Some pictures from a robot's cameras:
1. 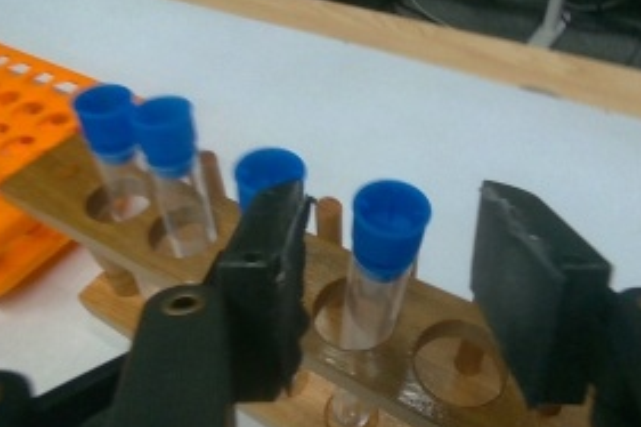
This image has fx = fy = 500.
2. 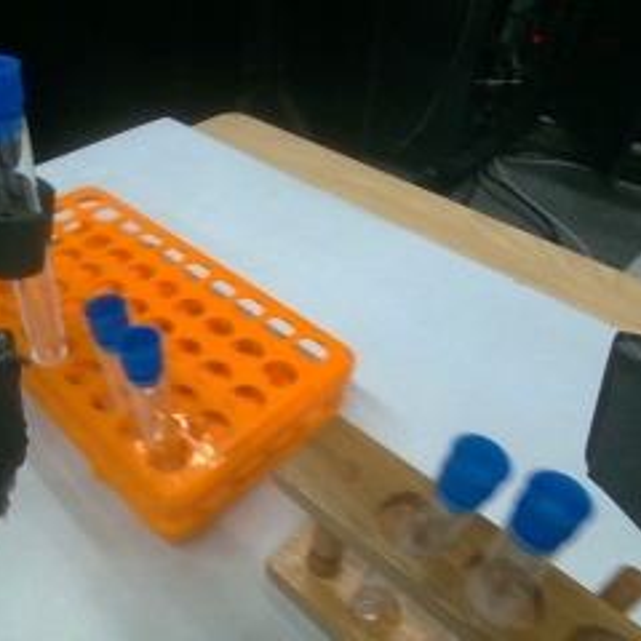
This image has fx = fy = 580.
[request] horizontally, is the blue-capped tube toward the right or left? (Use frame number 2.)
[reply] left
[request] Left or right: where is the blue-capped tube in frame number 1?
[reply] left
